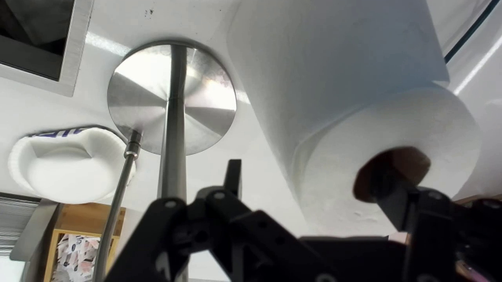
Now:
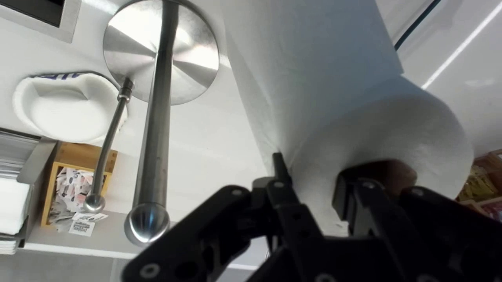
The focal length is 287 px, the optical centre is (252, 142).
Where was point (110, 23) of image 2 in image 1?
[115, 73]
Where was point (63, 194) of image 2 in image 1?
[65, 263]
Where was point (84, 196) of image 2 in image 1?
[89, 263]
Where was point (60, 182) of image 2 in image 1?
[62, 250]
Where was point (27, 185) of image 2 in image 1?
[22, 262]
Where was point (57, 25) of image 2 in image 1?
[56, 78]
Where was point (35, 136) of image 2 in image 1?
[34, 198]
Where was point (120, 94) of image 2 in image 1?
[127, 151]
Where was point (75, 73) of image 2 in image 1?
[78, 128]
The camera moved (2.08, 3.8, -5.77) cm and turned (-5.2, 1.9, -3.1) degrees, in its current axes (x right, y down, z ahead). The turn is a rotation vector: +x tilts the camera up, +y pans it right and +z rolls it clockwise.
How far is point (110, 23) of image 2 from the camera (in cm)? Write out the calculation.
Same point in image 1: (115, 73)
Lens distortion: small
Corrected for the turn = (115, 73) rotated by (5.2, -1.9, 3.1) degrees = (104, 35)
Disparity in y = 35 - 23 = 12 px
Pixels from centre = 35 - 142 = -107 px
Depth = (focal length * move down - pixels from centre * move ahead) / disparity = (287 * 3.8 - (-107) * (-5.77)) / 12 = (1090.6 - 617.39) / 12 = 473.21 / 12 = 39.4 cm
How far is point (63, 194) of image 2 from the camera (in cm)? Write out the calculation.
Same point in image 1: (65, 263)
Lens distortion: small
Corrected for the turn = (65, 263) rotated by (5.2, -1.9, 3.1) degrees = (52, 225)
Disparity in y = 225 - 194 = 31 px
Pixels from centre = 225 - 142 = 83 px
Depth = (focal length * move down - pixels from centre * move ahead) / disparity = (287 * 3.8 - 83 * (-5.77)) / 31 = (1090.6 - (-478.91)) / 31 = 1569.51 / 31 = 50.6 cm
